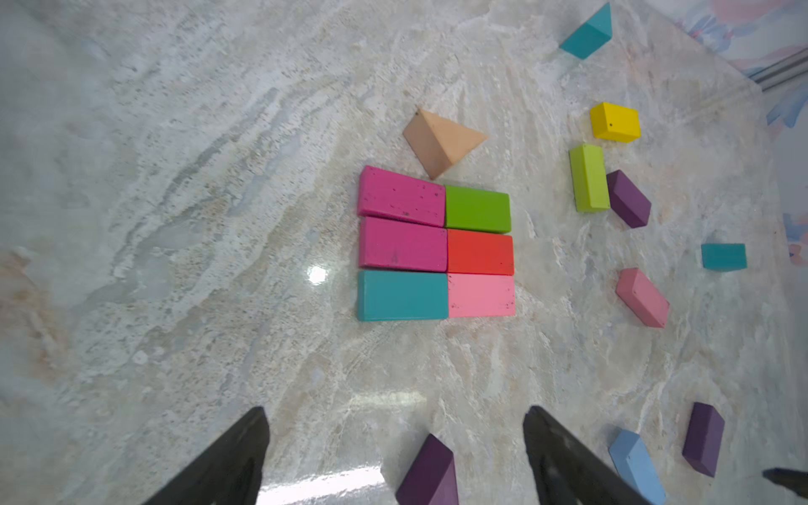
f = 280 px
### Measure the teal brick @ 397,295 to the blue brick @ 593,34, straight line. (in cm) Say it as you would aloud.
thirty-two centimetres

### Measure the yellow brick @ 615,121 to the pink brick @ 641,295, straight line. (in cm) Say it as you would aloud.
seventeen centimetres

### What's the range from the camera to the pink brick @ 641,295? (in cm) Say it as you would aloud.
twenty-eight centimetres

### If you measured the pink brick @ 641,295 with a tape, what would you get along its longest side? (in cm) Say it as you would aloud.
seven centimetres

